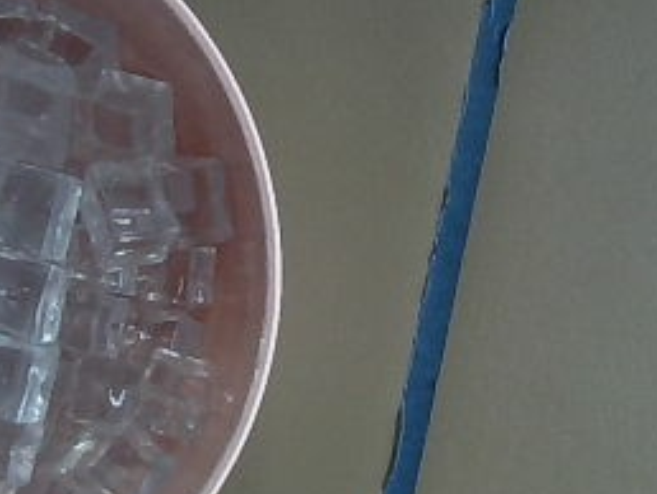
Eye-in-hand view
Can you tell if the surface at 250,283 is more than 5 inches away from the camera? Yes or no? Yes.
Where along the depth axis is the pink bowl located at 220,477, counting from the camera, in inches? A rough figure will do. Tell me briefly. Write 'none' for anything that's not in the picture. I'd estimate 11 inches.
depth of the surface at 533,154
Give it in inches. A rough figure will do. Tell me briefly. It's roughly 15 inches from the lens.
